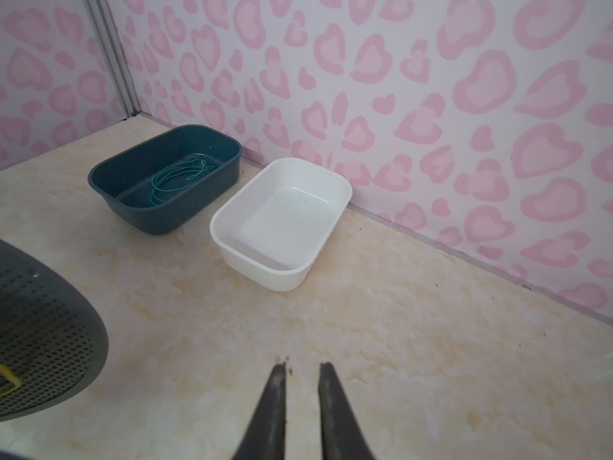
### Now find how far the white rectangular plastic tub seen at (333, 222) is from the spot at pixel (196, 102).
46.4 centimeters

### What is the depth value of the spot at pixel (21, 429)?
25.1 centimeters

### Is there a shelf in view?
No

